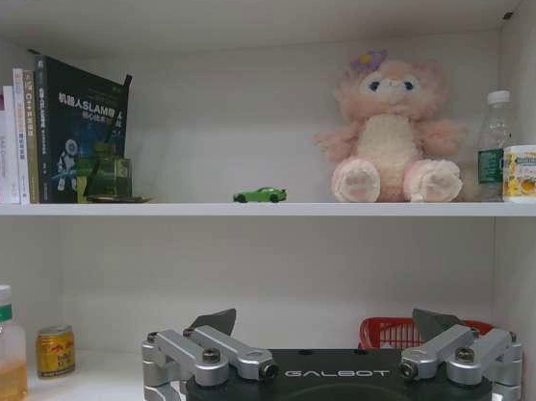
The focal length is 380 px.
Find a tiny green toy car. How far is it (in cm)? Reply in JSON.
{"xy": [267, 194], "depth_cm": 57.3}
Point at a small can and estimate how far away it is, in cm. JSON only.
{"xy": [55, 339], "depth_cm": 74.1}
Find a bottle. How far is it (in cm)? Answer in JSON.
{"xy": [12, 382], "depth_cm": 64.3}
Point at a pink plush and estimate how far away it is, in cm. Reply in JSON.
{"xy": [391, 99], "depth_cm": 62.0}
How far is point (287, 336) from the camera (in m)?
0.809
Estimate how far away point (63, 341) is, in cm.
74.9
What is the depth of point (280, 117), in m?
0.778
